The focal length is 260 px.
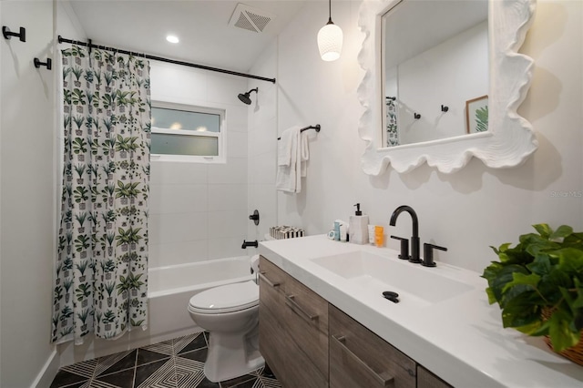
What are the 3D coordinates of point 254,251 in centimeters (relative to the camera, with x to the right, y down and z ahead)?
(-41, 65, 287)

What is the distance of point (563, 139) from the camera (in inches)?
28.3

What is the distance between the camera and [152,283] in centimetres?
252

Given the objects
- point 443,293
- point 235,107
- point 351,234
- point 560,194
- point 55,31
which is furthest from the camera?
point 235,107

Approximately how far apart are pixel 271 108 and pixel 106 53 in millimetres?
1308

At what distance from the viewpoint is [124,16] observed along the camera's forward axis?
2029mm

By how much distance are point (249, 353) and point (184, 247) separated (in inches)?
54.6

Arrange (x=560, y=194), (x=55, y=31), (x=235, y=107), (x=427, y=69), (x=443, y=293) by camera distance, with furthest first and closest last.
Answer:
(x=235, y=107) → (x=55, y=31) → (x=427, y=69) → (x=443, y=293) → (x=560, y=194)

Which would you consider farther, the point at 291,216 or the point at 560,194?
the point at 291,216

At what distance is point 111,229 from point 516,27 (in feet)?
7.63

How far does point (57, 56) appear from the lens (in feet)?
5.61

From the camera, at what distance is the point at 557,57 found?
724 millimetres

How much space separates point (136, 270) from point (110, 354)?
0.64 metres

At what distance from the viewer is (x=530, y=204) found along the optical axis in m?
0.78

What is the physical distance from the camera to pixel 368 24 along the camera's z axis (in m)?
1.29

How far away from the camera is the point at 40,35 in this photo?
1471 millimetres

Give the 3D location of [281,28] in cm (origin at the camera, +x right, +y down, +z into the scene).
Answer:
(-9, -142, 220)

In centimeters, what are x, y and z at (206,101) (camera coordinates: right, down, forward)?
(-94, -102, 281)

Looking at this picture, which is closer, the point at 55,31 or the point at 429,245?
the point at 429,245

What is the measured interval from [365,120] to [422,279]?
796 mm

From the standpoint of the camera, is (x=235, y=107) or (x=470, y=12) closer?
(x=470, y=12)

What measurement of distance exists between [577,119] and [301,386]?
125 cm

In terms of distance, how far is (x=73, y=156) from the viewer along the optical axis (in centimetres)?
169
